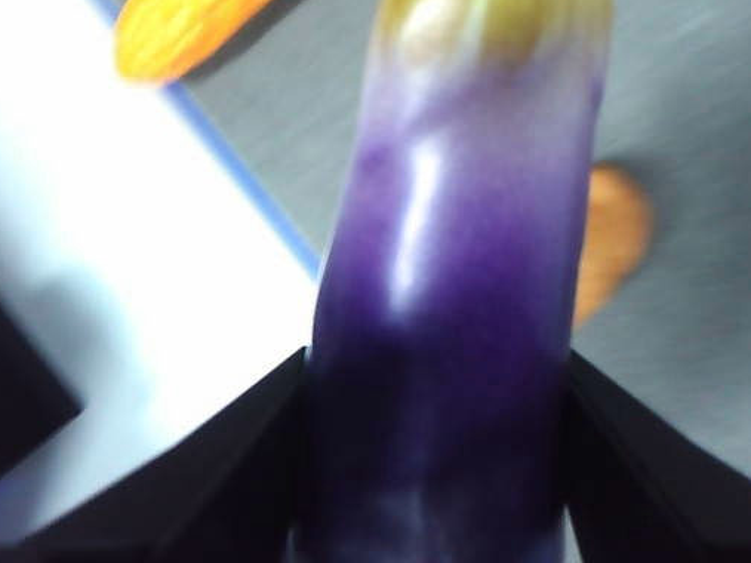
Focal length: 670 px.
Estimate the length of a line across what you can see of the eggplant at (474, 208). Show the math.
Actual span ≈ 3.4 cm
Endpoints: (342, 197), (586, 219)
Apparent span = √((586 − 342)² + (219 − 197)²) = 245 px
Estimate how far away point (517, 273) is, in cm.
8.5
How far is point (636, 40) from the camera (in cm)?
31.9
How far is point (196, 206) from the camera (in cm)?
33.2
